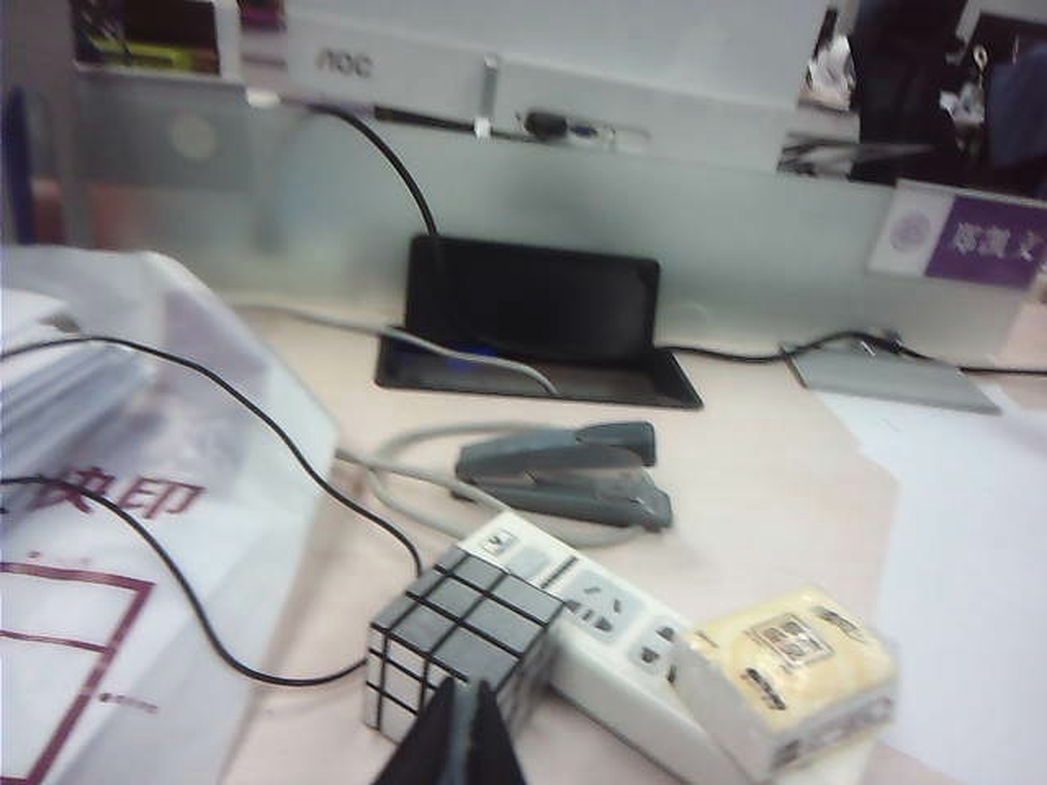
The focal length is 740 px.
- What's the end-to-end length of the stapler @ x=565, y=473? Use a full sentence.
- The physical length of the stapler @ x=565, y=473 comes to roughly 0.122 m.
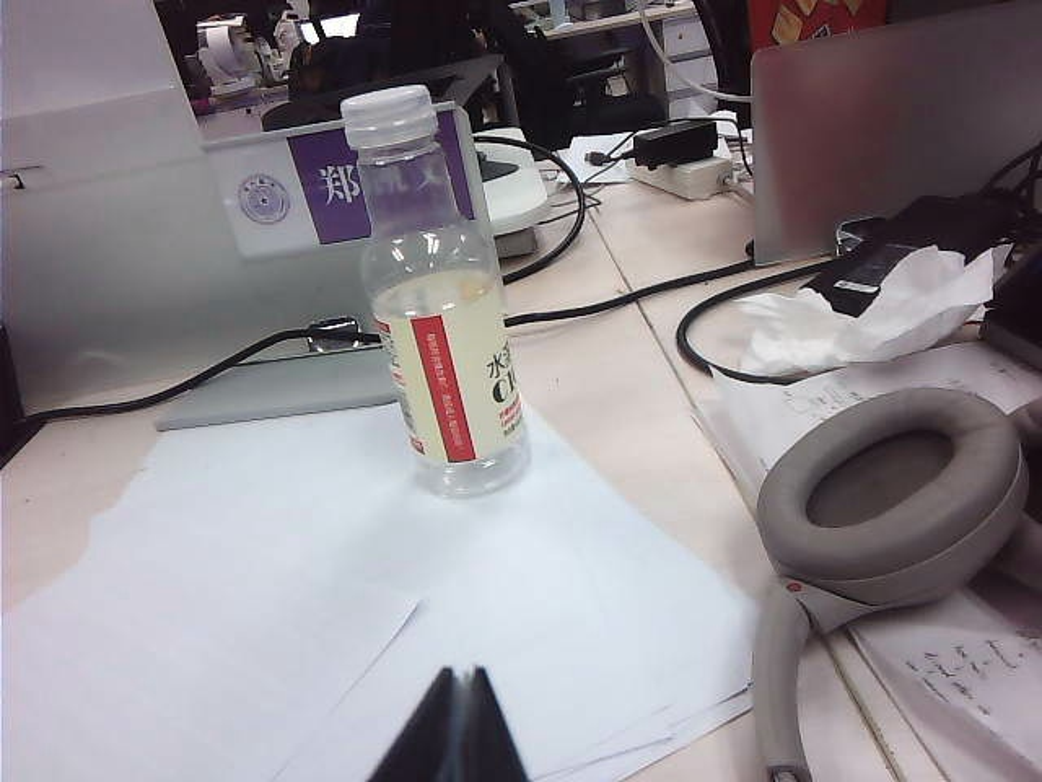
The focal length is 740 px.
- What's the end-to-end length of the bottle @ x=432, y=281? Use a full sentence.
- The physical length of the bottle @ x=432, y=281 comes to roughly 0.200 m.
